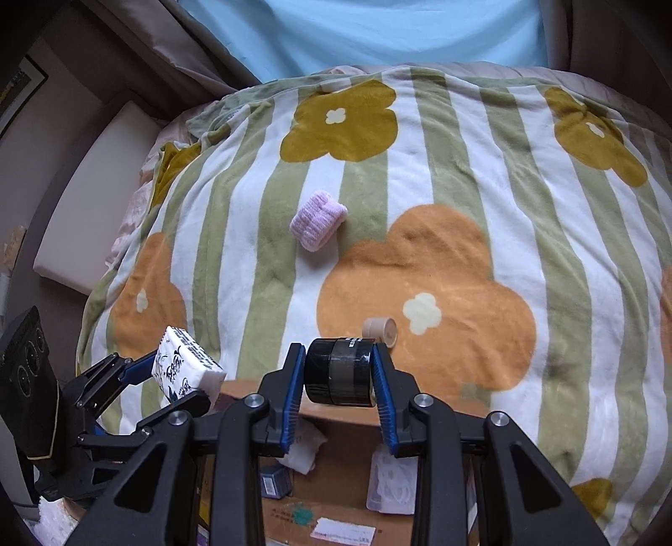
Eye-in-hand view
**Question:** Where in the image can you see the black tape roll? (Use skip if it's out of view.)
**Answer:** (339, 371)

